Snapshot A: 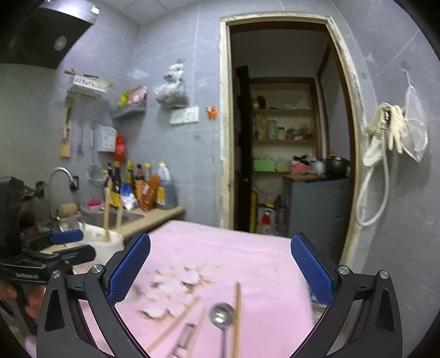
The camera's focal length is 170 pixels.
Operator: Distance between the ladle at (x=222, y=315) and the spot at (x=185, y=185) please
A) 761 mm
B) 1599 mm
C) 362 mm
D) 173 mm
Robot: A
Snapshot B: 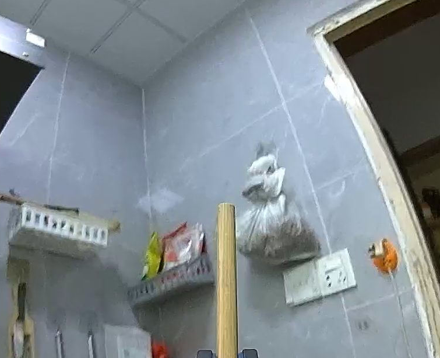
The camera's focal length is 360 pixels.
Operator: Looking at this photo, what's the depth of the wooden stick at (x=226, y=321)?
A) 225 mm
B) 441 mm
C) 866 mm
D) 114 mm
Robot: D
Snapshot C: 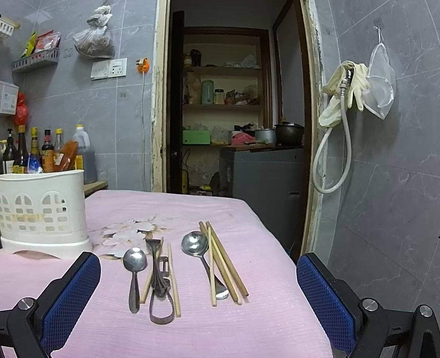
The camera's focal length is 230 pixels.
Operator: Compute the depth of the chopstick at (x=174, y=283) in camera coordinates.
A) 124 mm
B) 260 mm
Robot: B
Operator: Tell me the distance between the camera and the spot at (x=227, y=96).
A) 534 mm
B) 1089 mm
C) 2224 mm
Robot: C
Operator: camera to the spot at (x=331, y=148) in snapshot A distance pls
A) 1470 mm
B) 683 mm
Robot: A
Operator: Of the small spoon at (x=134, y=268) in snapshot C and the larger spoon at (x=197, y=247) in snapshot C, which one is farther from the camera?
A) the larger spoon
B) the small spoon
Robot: A
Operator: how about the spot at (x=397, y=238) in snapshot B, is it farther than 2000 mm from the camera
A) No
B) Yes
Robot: A
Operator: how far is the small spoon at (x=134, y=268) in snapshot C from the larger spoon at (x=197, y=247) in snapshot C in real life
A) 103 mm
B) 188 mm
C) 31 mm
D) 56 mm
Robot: A
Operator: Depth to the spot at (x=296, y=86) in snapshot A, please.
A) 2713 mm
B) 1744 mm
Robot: B
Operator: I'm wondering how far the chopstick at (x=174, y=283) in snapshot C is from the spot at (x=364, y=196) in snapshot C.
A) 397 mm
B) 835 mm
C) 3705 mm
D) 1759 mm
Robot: B
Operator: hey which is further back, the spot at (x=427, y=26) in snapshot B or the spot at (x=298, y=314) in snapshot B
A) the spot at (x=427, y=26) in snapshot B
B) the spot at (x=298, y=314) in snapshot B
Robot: A
